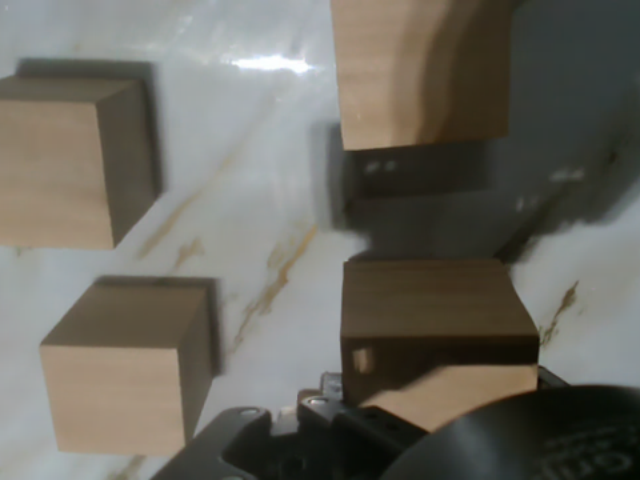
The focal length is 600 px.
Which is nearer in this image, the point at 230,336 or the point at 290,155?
the point at 290,155

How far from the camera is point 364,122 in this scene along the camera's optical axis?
21.9 centimetres

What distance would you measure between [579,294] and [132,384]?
8.64 inches

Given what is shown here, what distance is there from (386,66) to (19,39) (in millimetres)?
169

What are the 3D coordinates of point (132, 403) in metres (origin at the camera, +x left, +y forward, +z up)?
(0.084, 0.272, -0.073)

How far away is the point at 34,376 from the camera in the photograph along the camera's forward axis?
1.115 ft

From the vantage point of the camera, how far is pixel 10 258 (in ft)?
1.02

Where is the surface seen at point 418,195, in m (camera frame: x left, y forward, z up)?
(-0.047, 0.288, 0.021)

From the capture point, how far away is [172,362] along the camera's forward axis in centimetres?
26.3

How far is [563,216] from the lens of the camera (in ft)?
0.95

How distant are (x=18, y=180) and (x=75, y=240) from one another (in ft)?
0.10

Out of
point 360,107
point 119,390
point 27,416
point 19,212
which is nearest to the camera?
point 360,107

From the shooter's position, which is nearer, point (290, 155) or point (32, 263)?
point (290, 155)

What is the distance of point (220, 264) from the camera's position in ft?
1.01

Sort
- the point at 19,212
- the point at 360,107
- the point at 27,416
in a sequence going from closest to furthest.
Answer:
the point at 360,107 → the point at 19,212 → the point at 27,416

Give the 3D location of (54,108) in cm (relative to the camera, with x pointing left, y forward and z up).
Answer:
(9.8, 22.4, 4.8)

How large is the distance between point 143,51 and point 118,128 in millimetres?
46

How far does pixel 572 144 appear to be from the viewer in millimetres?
275

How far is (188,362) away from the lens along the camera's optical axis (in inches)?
11.05

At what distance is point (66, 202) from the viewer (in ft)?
0.78

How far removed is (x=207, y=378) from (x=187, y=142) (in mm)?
124

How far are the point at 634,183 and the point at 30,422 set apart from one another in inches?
13.69

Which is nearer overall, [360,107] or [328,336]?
[360,107]
